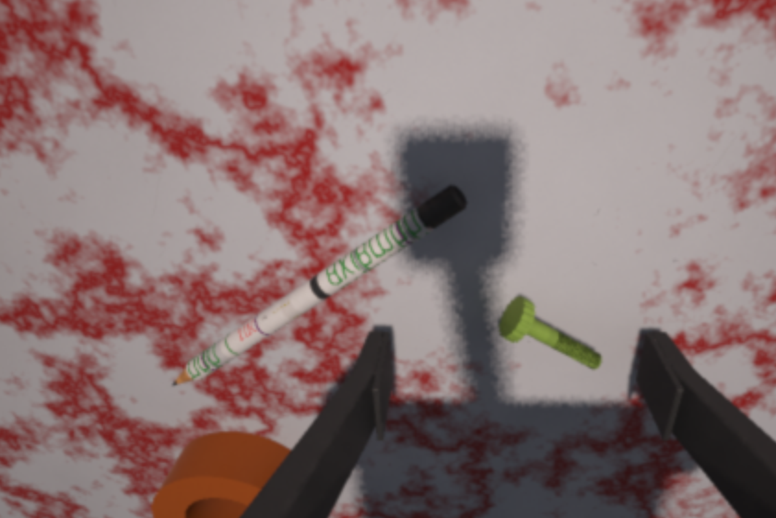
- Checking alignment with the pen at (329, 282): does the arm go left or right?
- Confirmed: left.
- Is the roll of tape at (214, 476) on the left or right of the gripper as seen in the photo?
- Pretty sure it's left.
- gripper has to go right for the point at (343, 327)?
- No.
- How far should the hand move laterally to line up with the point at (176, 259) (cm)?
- I'd say 11.1 centimetres to the left.
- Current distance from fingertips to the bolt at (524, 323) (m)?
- It's 0.021 metres.
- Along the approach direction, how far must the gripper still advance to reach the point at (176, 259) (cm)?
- 0.9 centimetres in the pointing direction.
